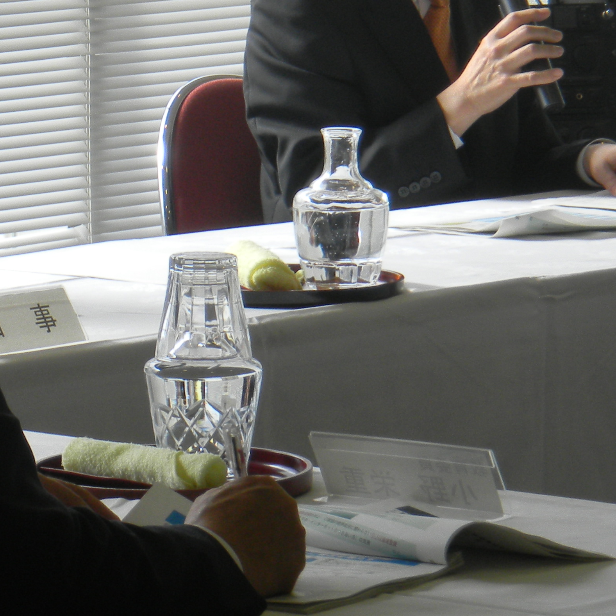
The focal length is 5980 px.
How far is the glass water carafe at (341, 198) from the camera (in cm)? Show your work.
Endpoints: (338, 126), (338, 288)
Actual span ≈ 17.0 cm
Span in pixels = 288 - 126 = 162 px
Distance from the camera = focal length * actual span / span in pixels = 5980 * 17.0 / 162 = 627.5 cm
